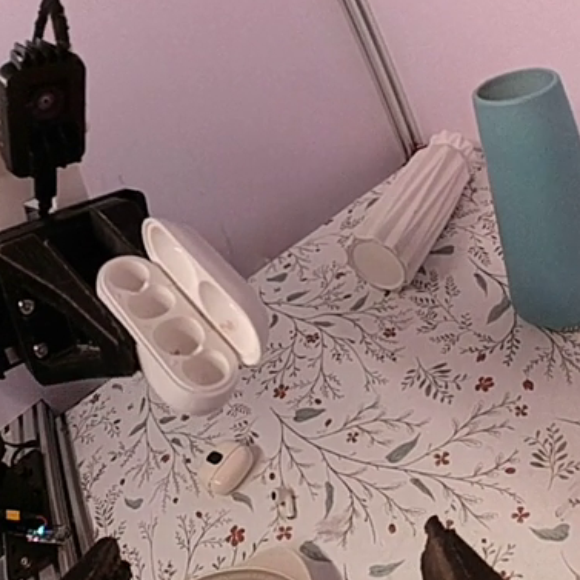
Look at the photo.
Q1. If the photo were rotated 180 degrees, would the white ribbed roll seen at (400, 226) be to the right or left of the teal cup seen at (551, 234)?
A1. right

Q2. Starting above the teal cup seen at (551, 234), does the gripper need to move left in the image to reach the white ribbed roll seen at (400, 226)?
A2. yes

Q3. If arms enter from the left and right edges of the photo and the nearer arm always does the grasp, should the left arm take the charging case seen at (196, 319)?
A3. yes

